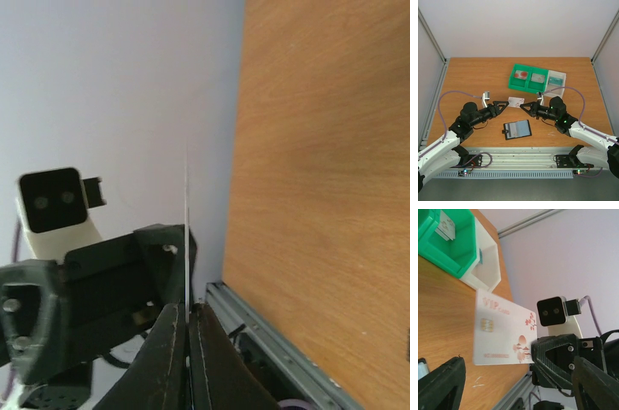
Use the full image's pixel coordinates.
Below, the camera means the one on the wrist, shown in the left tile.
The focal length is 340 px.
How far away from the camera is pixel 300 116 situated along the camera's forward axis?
0.440 meters

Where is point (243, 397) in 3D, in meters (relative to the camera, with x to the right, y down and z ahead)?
(0.006, 0.030, 0.053)

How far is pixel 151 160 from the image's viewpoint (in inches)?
27.43

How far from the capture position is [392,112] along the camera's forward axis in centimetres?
29.8

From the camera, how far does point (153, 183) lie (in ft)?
2.303

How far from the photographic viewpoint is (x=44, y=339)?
15.0cm

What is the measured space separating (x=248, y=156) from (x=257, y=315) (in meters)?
0.266

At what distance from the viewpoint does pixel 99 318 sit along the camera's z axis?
20.4 centimetres

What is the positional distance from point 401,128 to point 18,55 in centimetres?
64.1

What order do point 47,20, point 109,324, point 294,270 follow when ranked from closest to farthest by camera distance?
point 109,324 < point 294,270 < point 47,20

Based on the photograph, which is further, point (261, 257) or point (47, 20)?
point (47, 20)

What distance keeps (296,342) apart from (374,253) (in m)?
0.173

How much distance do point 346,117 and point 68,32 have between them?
54.9 centimetres

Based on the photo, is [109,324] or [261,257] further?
[261,257]

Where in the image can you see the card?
[187, 231]

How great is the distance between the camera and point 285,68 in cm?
48.2

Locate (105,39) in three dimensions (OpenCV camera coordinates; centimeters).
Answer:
(-19.7, -32.8, 65.0)

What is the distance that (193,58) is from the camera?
0.702 m
